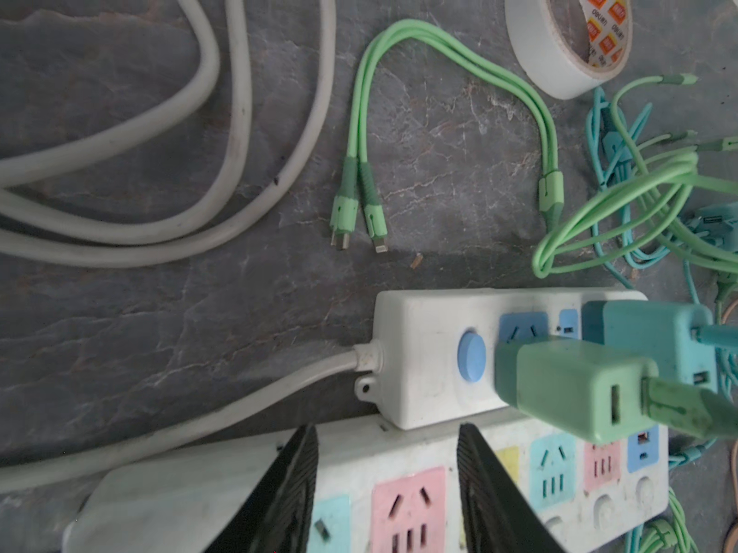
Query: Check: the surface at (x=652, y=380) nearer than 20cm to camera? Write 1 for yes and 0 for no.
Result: 1
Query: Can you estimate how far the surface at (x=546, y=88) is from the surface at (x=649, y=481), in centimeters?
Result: 23.8cm
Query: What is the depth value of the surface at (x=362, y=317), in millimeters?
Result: 146mm
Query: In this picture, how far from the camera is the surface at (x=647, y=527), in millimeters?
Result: 231mm
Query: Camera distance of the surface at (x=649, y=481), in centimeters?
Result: 18.4cm
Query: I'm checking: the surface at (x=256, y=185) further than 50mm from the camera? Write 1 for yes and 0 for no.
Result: 1
